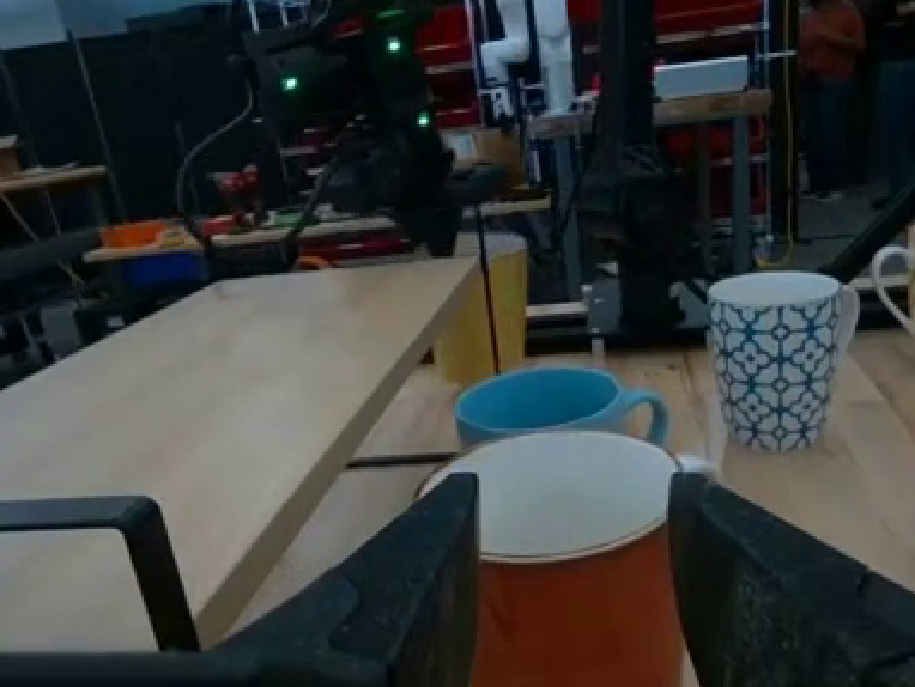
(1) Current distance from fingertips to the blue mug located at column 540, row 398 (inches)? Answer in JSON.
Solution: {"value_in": 13.0}
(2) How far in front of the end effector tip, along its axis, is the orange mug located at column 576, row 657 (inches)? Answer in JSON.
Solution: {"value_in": 3.7}
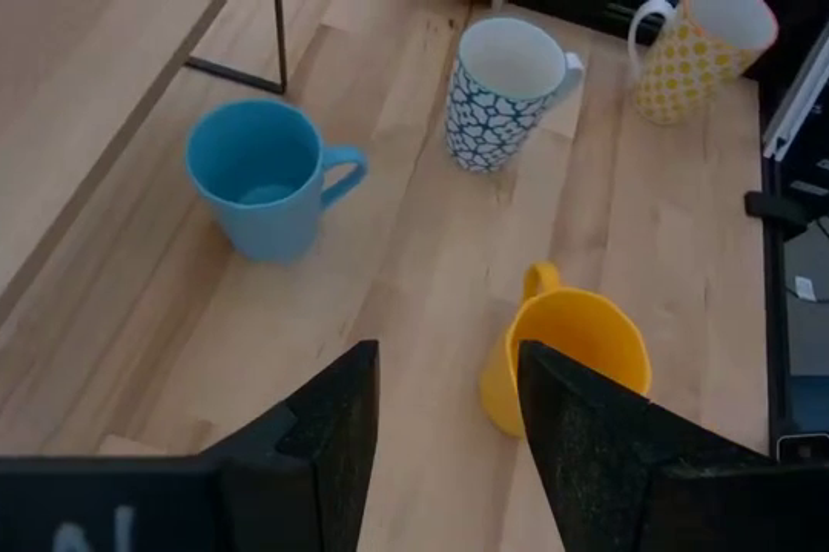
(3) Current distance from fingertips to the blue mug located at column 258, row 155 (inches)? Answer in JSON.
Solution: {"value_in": 12.3}
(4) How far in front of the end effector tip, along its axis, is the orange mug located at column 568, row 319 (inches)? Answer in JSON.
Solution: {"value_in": 8.0}
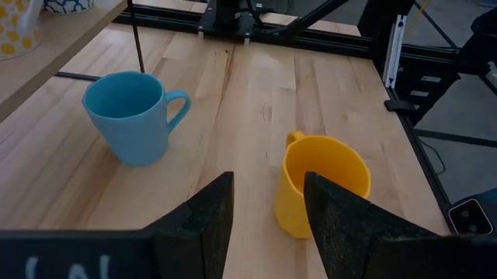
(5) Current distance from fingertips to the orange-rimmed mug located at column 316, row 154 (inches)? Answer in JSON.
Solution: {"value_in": 7.5}
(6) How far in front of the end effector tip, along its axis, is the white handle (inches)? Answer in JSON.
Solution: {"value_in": 6.7}
